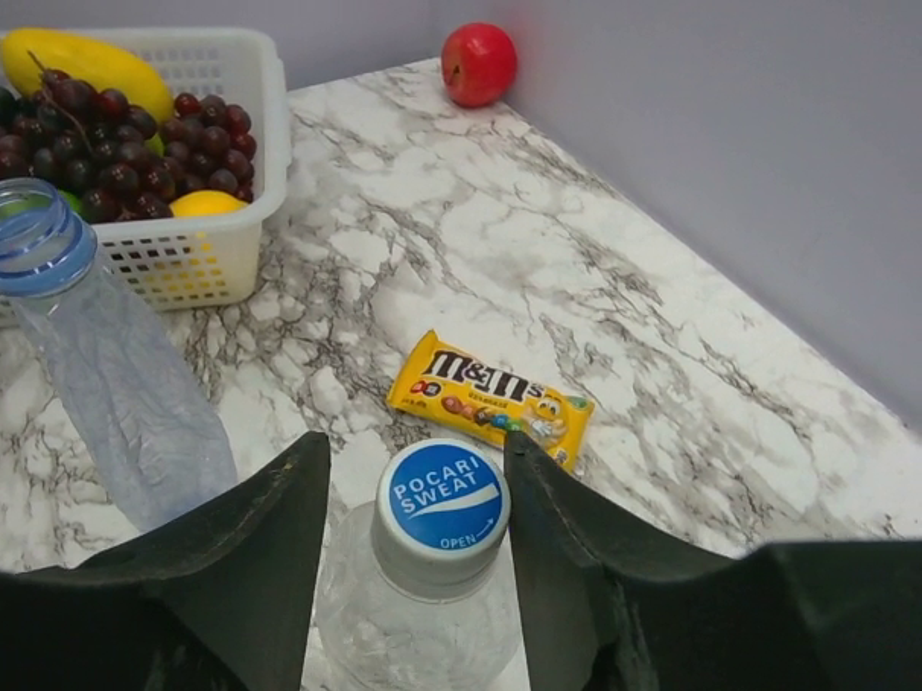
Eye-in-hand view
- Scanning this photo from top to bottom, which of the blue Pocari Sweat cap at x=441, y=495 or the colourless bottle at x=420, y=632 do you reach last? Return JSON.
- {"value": "the colourless bottle"}
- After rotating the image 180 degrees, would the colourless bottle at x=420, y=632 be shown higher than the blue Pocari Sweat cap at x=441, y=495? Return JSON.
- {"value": "yes"}
